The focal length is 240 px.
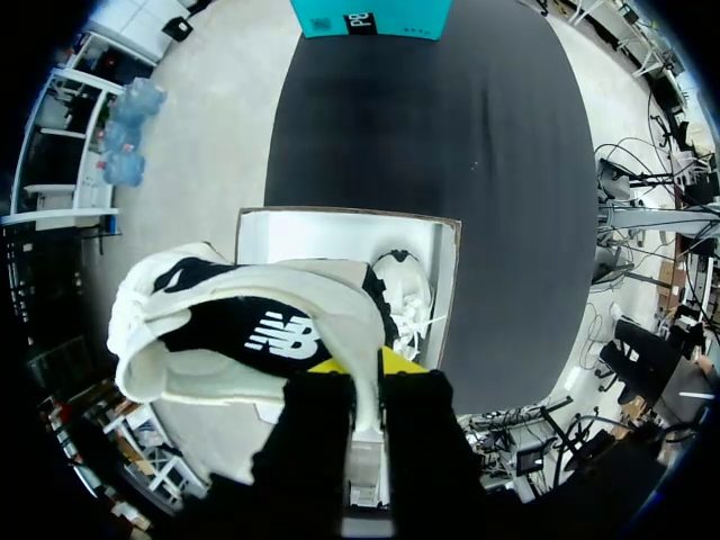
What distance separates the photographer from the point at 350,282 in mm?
145

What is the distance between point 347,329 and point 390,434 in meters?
0.055

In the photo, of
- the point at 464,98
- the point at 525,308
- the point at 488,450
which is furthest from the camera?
the point at 488,450

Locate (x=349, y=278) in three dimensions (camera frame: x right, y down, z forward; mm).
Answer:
(-10, 9, 151)

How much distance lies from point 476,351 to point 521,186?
322mm

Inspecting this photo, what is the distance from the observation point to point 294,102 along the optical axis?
349 millimetres

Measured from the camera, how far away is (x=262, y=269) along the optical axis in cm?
11.7

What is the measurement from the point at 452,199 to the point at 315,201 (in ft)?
0.740

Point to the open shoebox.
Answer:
[338,214]

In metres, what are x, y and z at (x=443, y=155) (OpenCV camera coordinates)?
(0.131, -0.182, 0.350)

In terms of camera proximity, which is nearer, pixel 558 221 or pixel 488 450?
pixel 558 221

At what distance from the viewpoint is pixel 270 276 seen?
0.114 meters

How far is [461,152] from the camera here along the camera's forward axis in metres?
0.346

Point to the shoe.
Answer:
(252, 333)

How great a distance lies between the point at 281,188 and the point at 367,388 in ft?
1.208

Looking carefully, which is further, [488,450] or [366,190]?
[488,450]

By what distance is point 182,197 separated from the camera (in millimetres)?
409

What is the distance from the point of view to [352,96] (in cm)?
34.2

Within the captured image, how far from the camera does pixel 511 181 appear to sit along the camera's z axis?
34.7 cm
